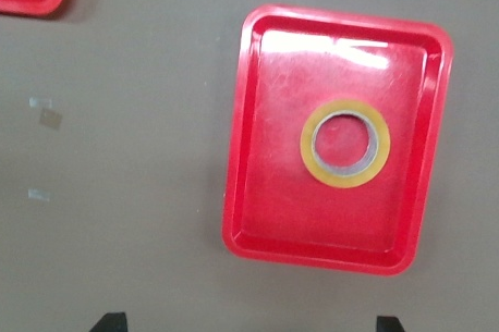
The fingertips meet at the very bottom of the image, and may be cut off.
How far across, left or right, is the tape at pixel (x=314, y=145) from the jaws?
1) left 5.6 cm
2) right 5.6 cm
2
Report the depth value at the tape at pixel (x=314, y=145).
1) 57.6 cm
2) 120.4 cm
1
